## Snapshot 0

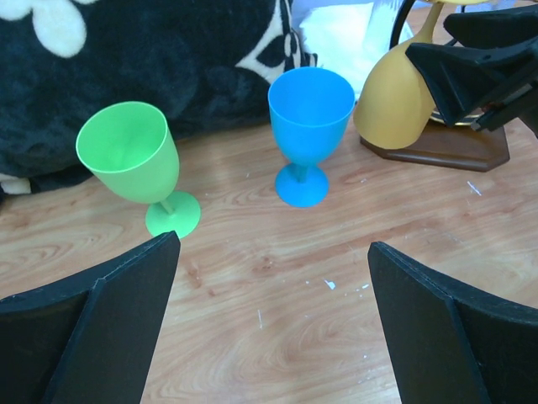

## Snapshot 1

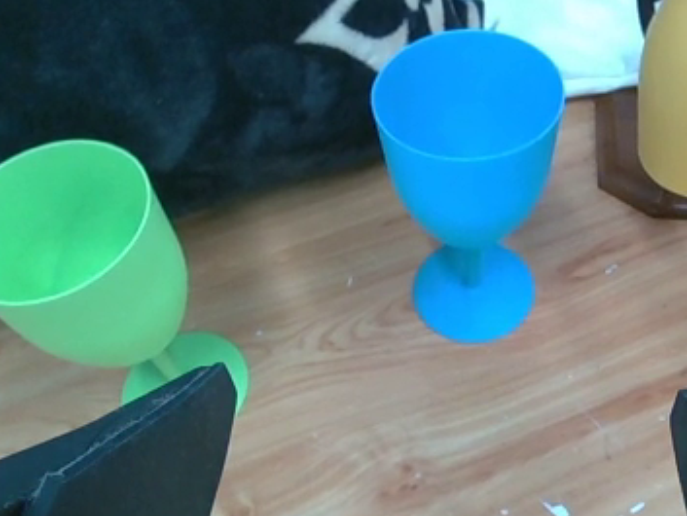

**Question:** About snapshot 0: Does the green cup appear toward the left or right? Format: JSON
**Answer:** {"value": "left"}

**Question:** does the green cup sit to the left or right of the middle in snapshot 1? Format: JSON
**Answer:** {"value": "left"}

